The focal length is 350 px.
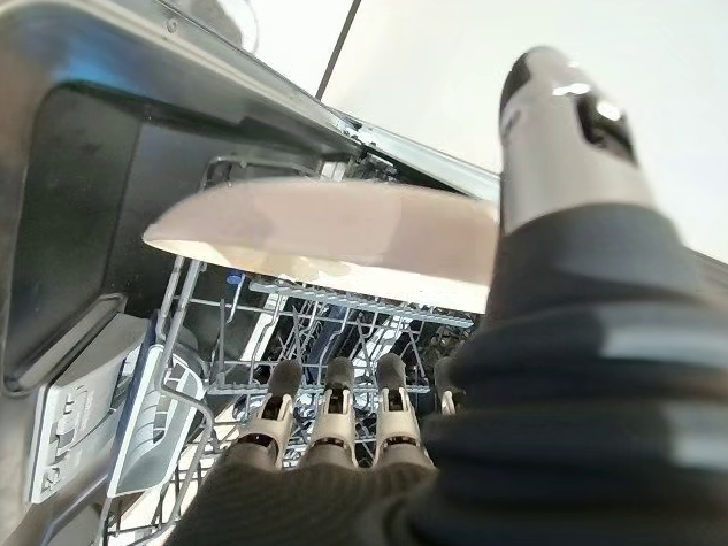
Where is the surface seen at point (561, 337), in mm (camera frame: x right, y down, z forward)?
(27, 9, 48)

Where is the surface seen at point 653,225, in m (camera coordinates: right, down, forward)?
(0.043, -0.007, 0.052)

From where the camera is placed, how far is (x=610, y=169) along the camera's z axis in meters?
0.06

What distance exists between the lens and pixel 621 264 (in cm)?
5.0

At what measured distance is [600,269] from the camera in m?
0.05

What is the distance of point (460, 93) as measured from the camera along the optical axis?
341 mm

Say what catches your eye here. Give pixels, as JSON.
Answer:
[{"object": "plate", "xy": [330, 237]}, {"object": "wire rack", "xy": [283, 332]}]

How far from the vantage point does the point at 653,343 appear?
0.147 feet

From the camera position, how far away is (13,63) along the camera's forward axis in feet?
0.48

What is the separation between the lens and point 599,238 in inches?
2.07

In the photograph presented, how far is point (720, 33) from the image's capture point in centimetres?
20.0
